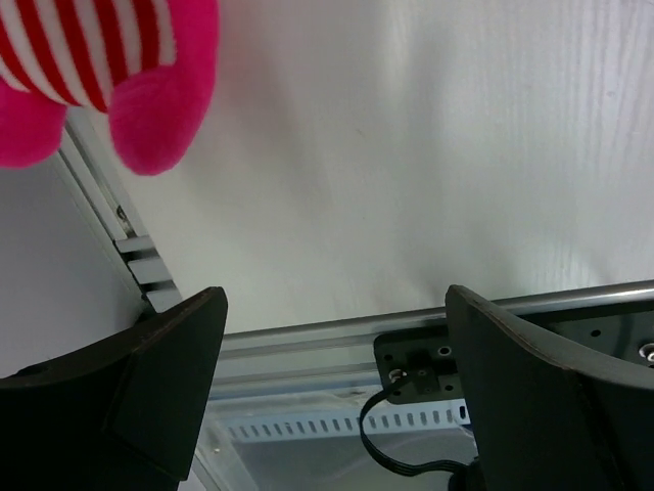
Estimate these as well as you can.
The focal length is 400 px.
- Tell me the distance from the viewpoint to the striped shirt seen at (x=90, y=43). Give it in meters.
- 0.148 meters
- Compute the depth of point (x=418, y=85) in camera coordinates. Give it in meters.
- 0.201 meters
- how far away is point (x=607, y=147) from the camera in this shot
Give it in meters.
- 0.210 meters
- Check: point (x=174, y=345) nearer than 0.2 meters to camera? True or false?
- true
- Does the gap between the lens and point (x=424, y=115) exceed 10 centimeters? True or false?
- true
